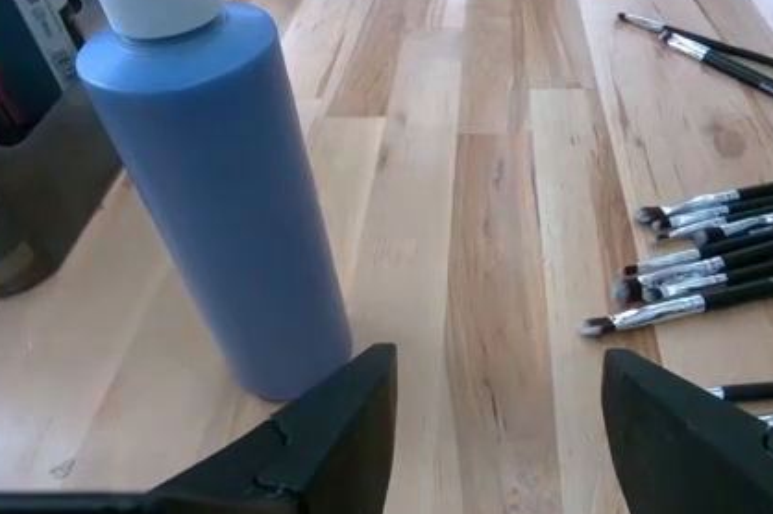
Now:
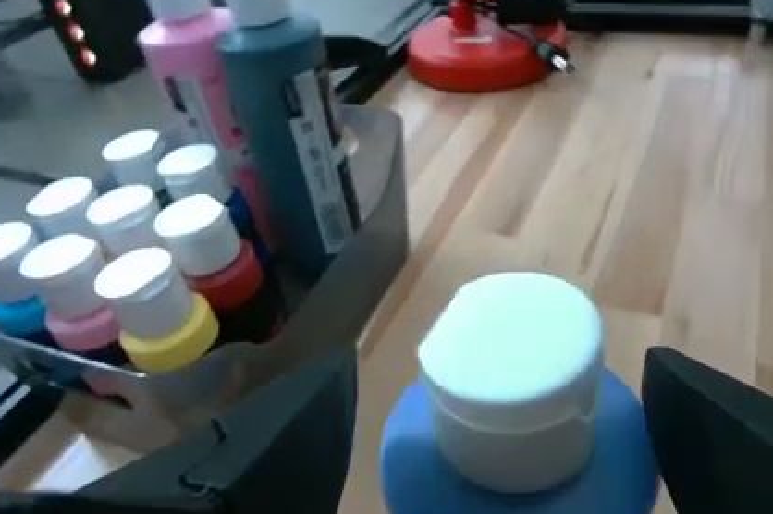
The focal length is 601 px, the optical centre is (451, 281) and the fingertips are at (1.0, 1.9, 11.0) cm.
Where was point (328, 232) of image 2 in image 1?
[63, 77]
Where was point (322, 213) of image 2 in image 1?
[54, 59]
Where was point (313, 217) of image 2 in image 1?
[43, 61]
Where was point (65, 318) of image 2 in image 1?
out of view
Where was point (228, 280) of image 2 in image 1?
out of view
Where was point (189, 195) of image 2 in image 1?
out of view
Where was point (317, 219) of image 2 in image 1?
[48, 63]
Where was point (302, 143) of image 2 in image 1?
out of view
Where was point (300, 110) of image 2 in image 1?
out of view
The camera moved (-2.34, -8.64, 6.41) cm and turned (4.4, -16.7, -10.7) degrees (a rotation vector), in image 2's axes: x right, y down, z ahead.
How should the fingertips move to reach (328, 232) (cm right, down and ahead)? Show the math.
Same point in image 1: (63, 77)
Lens distortion: small
Corrected for the turn = (63, 77) rotated by (-4.4, 16.7, 10.7) degrees = (315, 104)
Parallax in y = 104 - 232 = -128 px
Pixels from centre = 104 - 281 = -177 px
Depth = (focal length * move down - pixels from centre * move ahead) / parallax = (601 * (-8.64) - (-177) * 6.41) / (-128) = (-5192.64 - (-1134.57)) / (-128) = -4058.07 / (-128) = 31.7 cm
Right of the camera = (x - centre x) * depth / focal length = (328 - 451) * 31.7 / 601 = -6.5 cm
Down from the camera = (y - centre y) * depth / focal length = (232 - 281) * 31.7 / 601 = -2.6 cm
Offset = (right, down, depth) - fingertips = (-6.5, -2.6, 31.7) - (1.0, 1.9, 11.0) = (-7.5, -4.5, 20.7) cm
Between the fingers? no
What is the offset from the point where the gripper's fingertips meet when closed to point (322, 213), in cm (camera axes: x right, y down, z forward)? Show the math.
Same point in image 1: (54, 59)
Lens distortion: small
Corrected for the turn = (54, 59) rotated by (-4.4, 16.7, 10.7) degrees = (311, 89)
Parallax in y = 89 - 213 = -124 px
Pixels from centre = 89 - 281 = -192 px
Depth = (focal length * move down - pixels from centre * move ahead) / parallax = (601 * (-8.64) - (-192) * 6.41) / (-124) = (-5192.64 - (-1230.72)) / (-124) = -3961.92 / (-124) = 32.0 cm
Right of the camera = (x - centre x) * depth / focal length = (322 - 451) * 32.0 / 601 = -6.9 cm
Down from the camera = (y - centre y) * depth / focal length = (213 - 281) * 32.0 / 601 = -3.6 cm
Offset = (right, down, depth) - fingertips = (-6.9, -3.6, 32.0) - (1.0, 1.9, 11.0) = (-7.9, -5.5, 21.0) cm
Between the fingers? no
